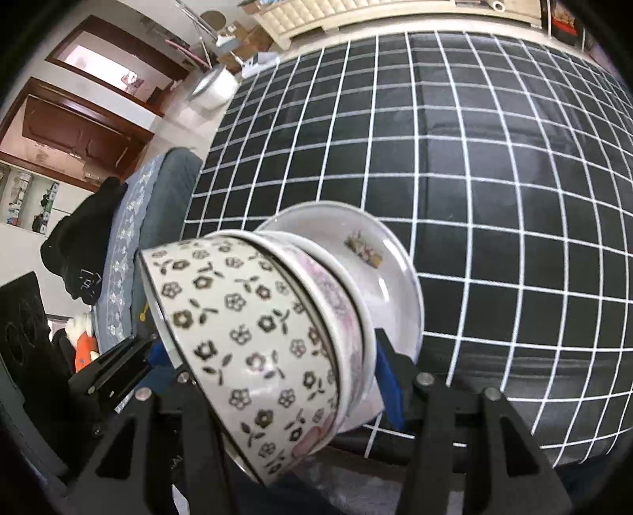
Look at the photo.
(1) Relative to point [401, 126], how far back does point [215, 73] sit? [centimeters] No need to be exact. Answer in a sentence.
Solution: From the viewpoint, point [215, 73] is farther than point [401, 126] by approximately 82 centimeters.
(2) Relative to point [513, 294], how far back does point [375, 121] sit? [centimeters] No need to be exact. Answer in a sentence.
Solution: From the viewpoint, point [375, 121] is farther than point [513, 294] by approximately 8 centimeters.
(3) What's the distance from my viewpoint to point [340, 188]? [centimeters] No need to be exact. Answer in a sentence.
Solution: Along the camera's viewing axis, point [340, 188] is 23 centimeters out.
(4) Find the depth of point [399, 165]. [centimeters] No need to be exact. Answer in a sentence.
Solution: The range from the camera to point [399, 165] is 21 centimeters.
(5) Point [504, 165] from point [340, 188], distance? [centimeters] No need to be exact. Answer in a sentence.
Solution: The direct distance between point [504, 165] and point [340, 188] works out to 17 centimeters.
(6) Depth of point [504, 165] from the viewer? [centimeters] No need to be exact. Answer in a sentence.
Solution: The distance between the lens and point [504, 165] is 16 centimeters.
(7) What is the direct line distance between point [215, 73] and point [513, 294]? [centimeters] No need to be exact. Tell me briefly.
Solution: Straight-line distance, point [215, 73] to point [513, 294]: 171 centimeters.
